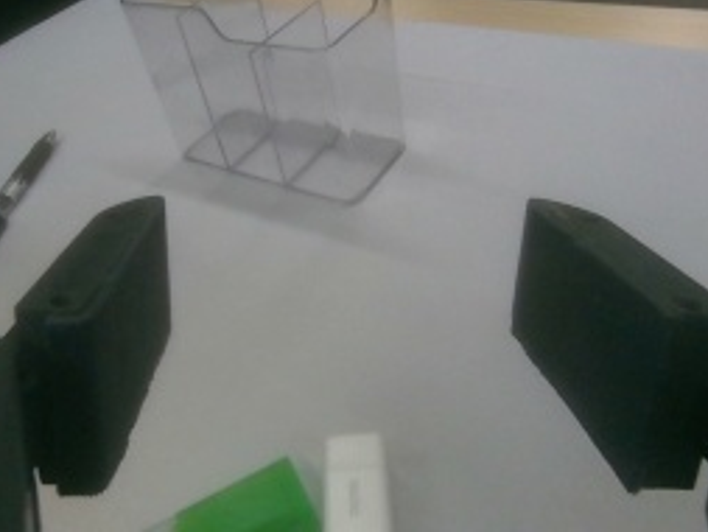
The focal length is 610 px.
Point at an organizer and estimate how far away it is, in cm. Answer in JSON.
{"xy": [289, 99], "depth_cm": 28.2}
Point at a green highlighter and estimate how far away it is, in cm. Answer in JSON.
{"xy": [264, 505], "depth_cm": 18.4}
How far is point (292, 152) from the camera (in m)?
0.307
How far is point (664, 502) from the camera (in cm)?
17.4
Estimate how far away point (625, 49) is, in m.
0.369
